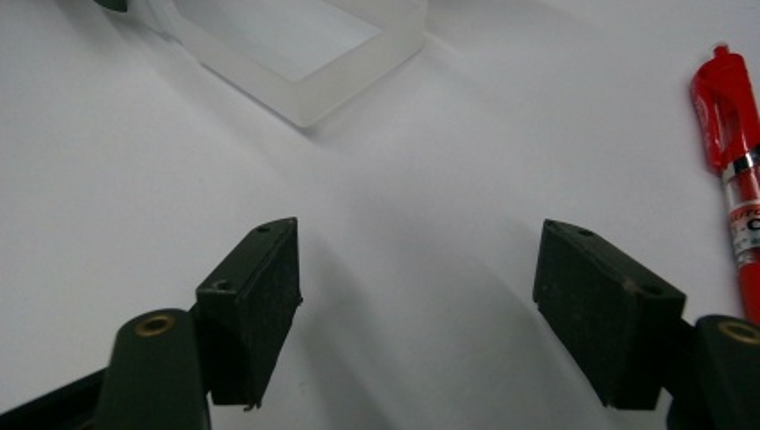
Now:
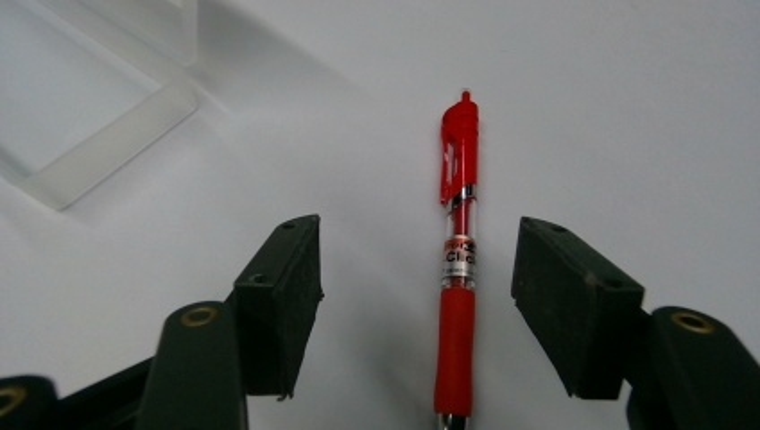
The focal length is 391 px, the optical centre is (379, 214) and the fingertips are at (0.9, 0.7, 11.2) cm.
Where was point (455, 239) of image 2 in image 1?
[753, 205]
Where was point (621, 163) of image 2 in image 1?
out of view
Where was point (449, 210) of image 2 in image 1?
[730, 175]
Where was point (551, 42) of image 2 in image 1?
out of view
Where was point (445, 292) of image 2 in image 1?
[747, 268]
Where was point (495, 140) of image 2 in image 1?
out of view
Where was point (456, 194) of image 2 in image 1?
[738, 157]
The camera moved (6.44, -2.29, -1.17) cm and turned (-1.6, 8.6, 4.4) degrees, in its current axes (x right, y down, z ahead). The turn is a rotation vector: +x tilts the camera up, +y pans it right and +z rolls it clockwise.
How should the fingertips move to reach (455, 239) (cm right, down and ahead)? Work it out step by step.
Same point in image 1: (753, 205)
Lens distortion: small
With the camera's turn undone = (753, 205) rotated by (1.6, -8.6, -4.4) degrees = (653, 172)
Disparity in x = 653 - 455 = 198 px
Pixels from centre = 653 - 379 = 274 px
Depth = (focal length × move right - pixels from centre × move ahead) / disparity = (391 × 6.44 - 274 × (-1.17)) / 198 = (2518.04 - (-320.58)) / 198 = 2838.62 / 198 = 14.3 cm
Right of the camera = (x - centre x) × depth / focal length = (455 - 379) × 14.3 / 391 = 2.8 cm
Down from the camera = (y - centre y) × depth / focal length = (239 - 214) × 14.3 / 391 = 0.9 cm
Offset = (right, down, depth) - fingertips = (2.8, 0.9, 14.3) - (0.9, 0.7, 11.2) = (1.9, 0.2, 3.1) cm
Would closing now pinch that exact spot? no
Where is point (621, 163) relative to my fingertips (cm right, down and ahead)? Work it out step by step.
Same point in image 1: out of view, so can't triangulate
Depth by eye ≈ 17.4 cm
Right of the camera = (x - centre x) × depth / focal length = (621 - 379) × 17.4 / 391 = 10.8 cm
Down from the camera = (y - centre y) × depth / focal length = (163 - 214) × 17.4 / 391 = -2.3 cm
Offset = (right, down, depth) - fingertips = (10.8, -2.3, 17.4) - (0.9, 0.7, 11.2) = (9.9, -3.0, 6.2) cm
Would closing now pinch that exact spot? no
